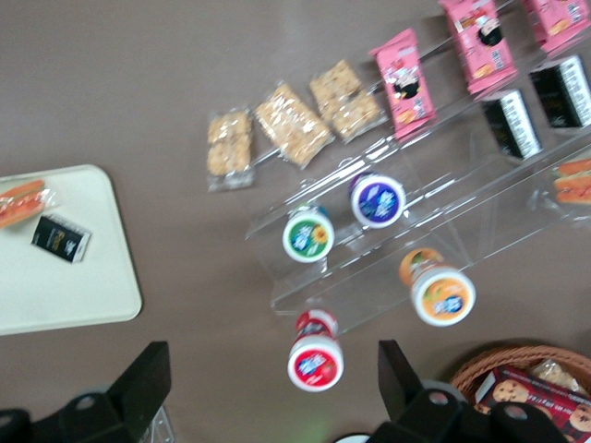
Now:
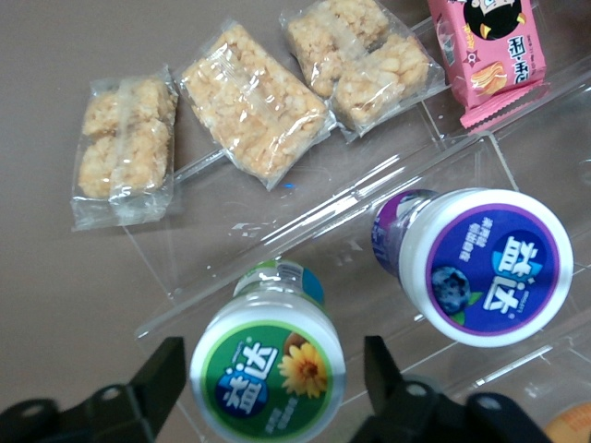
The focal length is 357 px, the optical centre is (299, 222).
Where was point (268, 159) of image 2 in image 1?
[301, 155]
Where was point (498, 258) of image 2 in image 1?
[380, 198]
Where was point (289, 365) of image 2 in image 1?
[315, 233]
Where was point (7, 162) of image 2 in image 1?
[163, 155]
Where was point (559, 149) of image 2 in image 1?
[456, 144]
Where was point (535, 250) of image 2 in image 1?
[391, 196]
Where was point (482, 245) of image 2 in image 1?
[375, 194]
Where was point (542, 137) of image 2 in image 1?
[447, 137]
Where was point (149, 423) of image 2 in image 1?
on the gripper
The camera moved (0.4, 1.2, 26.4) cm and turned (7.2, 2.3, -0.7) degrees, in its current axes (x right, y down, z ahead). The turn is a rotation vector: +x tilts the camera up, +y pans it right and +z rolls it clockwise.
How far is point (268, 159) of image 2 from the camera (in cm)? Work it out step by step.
Same point in image 1: (301, 155)
Lens distortion: small
With the camera's turn undone = (301, 155) rotated by (-7.2, -2.3, 0.7) degrees = (287, 201)
Disparity in y = 201 − 159 = 42 px
Pixels from centre = 201 − 222 = -21 px
Depth = (focal length × move down − pixels from centre × move ahead) / disparity = (357 × 1.2 − (-21) × 26.4) / 42 = (428.4 − (-554.4)) / 42 = 982.8 / 42 = 23.4 cm
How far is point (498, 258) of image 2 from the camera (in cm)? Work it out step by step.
Same point in image 1: (380, 198)
Lens distortion: small
With the camera's turn undone = (380, 198) rotated by (-7.2, -2.3, 0.7) degrees = (365, 244)
Disparity in x = 365 − 498 = -133 px
Pixels from centre = 365 − 299 = 66 px
Depth = (focal length × move right − pixels from centre × move ahead) / disparity = (357 × 0.4 − 66 × 26.4) / (-133) = (142.8 − 1742.4) / (-133) = -1599.6 / (-133) = 12.0 cm
